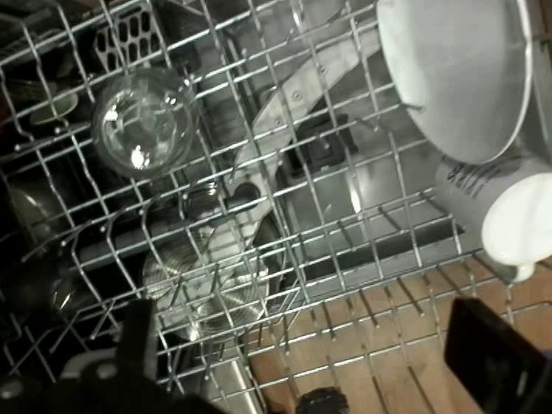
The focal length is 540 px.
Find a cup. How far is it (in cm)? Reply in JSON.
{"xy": [511, 198], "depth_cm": 42.3}
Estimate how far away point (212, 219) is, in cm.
54.7
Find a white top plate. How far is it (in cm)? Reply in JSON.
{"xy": [454, 41], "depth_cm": 38.9}
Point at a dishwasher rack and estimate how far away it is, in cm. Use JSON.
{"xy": [379, 263], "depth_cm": 57.5}
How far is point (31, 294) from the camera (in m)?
0.547
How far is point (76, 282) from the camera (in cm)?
58.7
